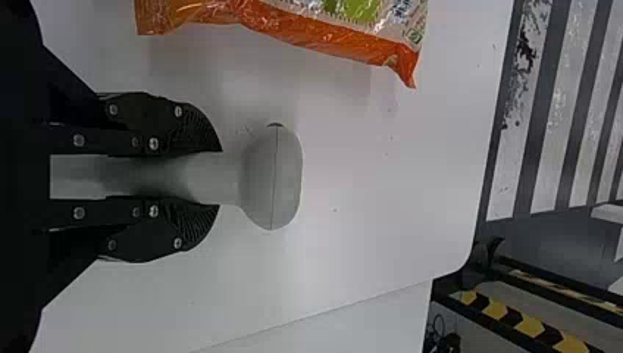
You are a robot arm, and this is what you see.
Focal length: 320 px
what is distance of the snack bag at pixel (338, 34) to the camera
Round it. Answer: 0.2 m.
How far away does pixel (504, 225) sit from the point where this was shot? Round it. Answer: 2.3 m.
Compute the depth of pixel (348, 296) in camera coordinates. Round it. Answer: 0.3 m.
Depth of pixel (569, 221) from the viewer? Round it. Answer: 3.2 m.
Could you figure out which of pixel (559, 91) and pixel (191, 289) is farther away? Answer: Pixel (559, 91).
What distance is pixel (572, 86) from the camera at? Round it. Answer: 2.6 m.
